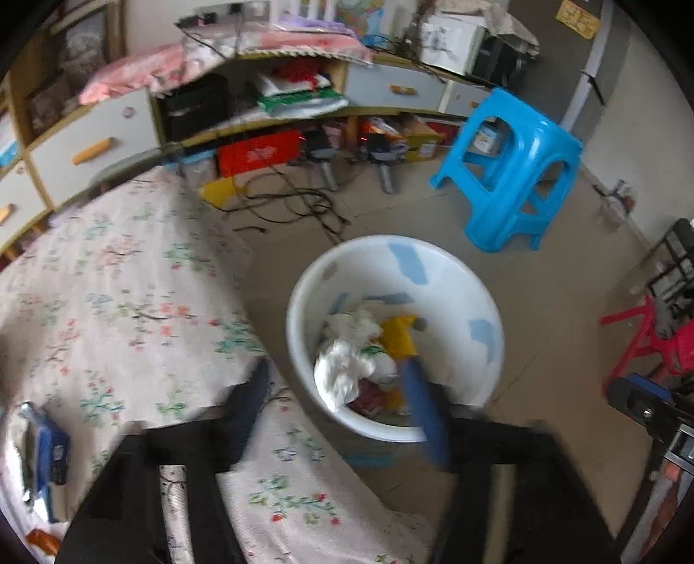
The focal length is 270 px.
Which of the surface at (146, 461) and the surface at (552, 360) is at the front, depth-wise? -> the surface at (146, 461)
what depth is the surface at (499, 454) at
I need it in cm. -> roughly 6.1 centimetres
Say how far the surface at (446, 147) is from the surface at (499, 454). I need it in cm. -> roughly 135.5 centimetres
The surface at (282, 79) is how far from the camera in cm? -> roughly 59.9 centimetres
Range to the surface at (446, 147) in cm? -> roughly 107.9 centimetres
The surface at (135, 306) is how far from the camera in cm? -> roughly 16.8 centimetres
